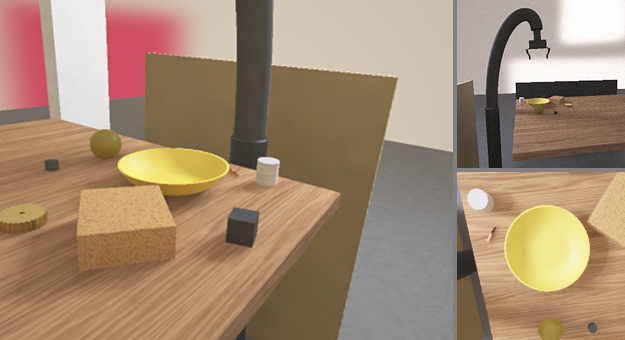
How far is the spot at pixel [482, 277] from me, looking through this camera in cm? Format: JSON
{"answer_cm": 46.7}
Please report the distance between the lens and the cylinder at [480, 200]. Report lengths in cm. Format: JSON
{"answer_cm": 41.2}
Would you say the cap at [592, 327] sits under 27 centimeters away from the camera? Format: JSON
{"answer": false}
